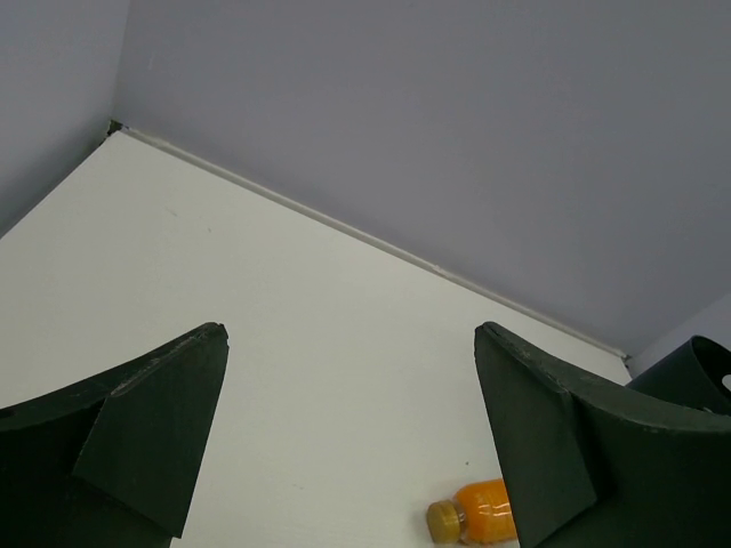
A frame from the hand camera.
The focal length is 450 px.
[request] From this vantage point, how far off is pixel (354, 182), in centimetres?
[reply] 76 cm
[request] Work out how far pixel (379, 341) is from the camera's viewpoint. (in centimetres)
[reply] 64 cm
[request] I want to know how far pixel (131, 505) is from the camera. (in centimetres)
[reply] 9 cm
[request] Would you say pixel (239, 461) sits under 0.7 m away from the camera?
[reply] yes
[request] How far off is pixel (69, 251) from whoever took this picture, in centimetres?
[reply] 48 cm
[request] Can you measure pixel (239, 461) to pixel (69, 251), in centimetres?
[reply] 29 cm
